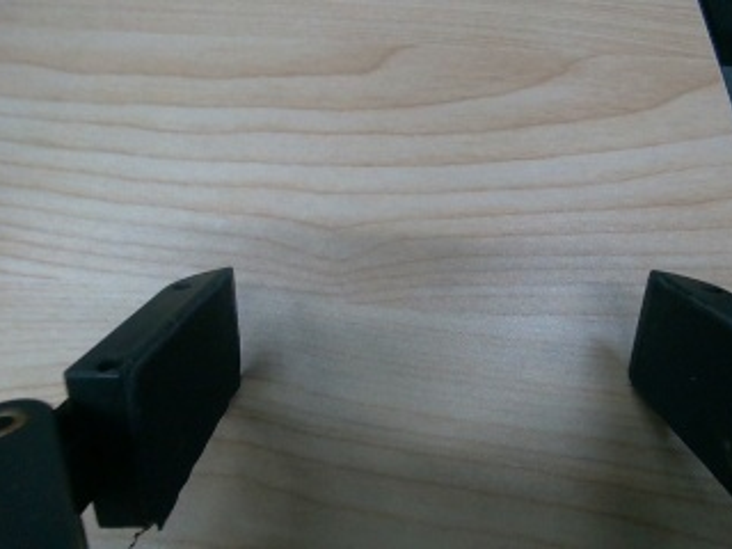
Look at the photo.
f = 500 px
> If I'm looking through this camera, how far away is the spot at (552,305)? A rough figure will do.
11 cm
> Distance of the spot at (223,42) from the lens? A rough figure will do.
15 cm
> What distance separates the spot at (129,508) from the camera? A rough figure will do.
6 cm
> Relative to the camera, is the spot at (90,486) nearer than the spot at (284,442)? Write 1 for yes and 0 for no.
1
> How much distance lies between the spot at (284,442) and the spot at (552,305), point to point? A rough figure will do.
6 cm
